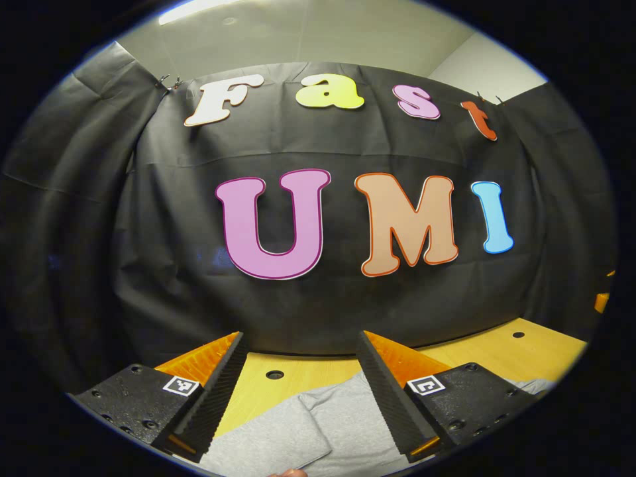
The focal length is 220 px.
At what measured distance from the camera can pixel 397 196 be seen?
1.804 ft

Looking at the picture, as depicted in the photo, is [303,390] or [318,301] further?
[318,301]

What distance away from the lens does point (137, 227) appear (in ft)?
1.550

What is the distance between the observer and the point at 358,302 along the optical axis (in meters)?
0.557

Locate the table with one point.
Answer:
(515, 351)

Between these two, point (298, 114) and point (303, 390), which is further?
point (298, 114)

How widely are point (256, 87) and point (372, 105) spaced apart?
0.438 m

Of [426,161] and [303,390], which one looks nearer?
[303,390]

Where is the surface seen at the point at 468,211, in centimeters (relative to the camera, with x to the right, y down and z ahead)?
(49.4, -10.2, 56.0)

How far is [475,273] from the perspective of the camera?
0.539m

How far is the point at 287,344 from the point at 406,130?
84.5cm

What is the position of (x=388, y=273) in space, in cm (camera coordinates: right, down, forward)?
(19.3, 10.6, 54.8)

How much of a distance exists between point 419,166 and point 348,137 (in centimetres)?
23.8

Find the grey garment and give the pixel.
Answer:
[316, 424]

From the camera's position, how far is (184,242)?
522 millimetres

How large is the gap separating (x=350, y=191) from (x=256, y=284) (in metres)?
0.379

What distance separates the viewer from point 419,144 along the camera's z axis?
565 mm

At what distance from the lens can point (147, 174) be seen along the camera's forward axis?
1.599 feet

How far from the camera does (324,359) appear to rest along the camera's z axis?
0.549 metres
